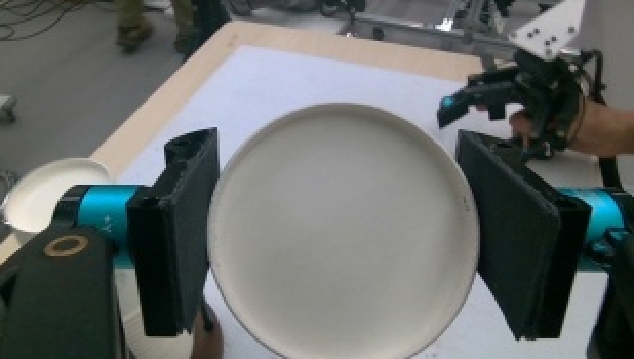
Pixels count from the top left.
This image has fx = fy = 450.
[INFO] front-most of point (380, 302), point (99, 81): point (380, 302)
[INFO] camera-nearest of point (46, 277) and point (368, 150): point (46, 277)
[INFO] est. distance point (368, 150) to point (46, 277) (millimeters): 54
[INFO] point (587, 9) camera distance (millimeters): 2187
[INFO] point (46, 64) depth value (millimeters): 1825
